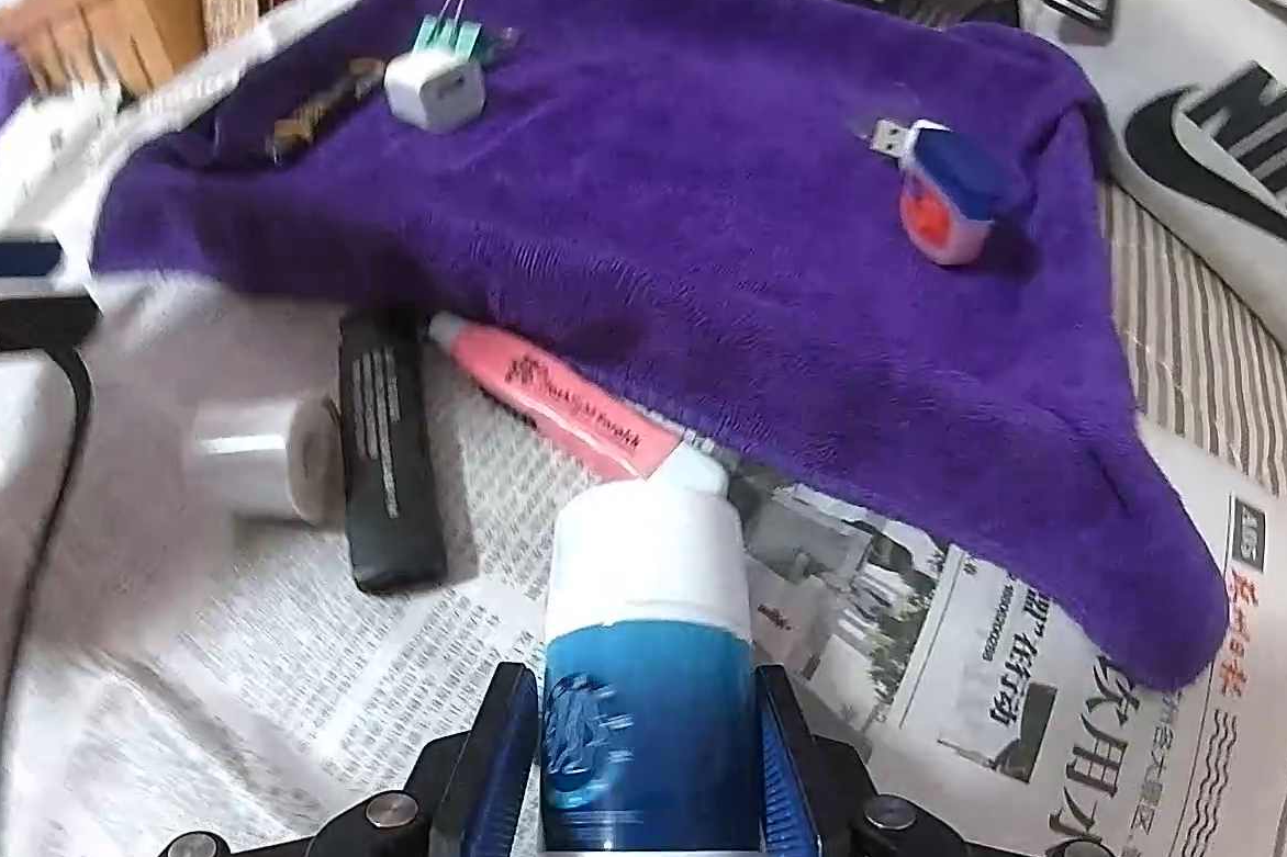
### Suppose two grippers wait at opposite side edges of the image. Which one, left or right, has the shorter reach to the white roll?
left

### Scanning the image column by column from left to right, which do you reach first, the pink tube at (567, 402) or the white roll?
the white roll

